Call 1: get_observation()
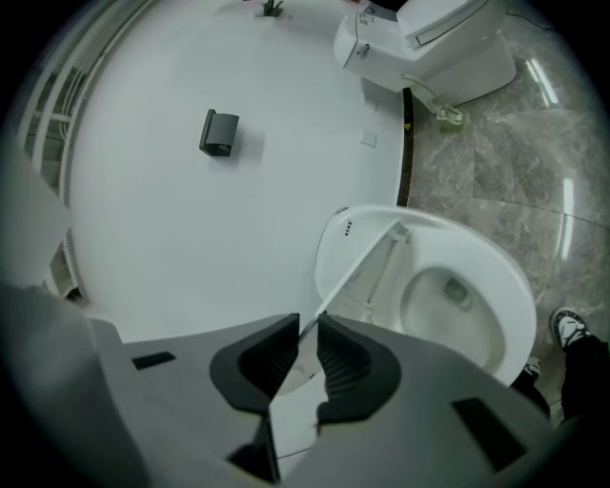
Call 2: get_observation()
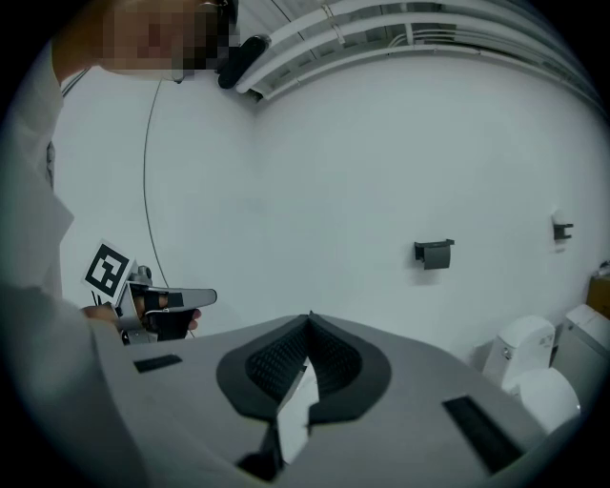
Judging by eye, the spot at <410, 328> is 26.6 in from the camera.
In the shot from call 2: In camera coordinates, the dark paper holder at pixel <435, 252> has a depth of 21.3 in.
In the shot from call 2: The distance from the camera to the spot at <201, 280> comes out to 27.0 in.
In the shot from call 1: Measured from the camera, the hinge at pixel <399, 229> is 14.0 in away.
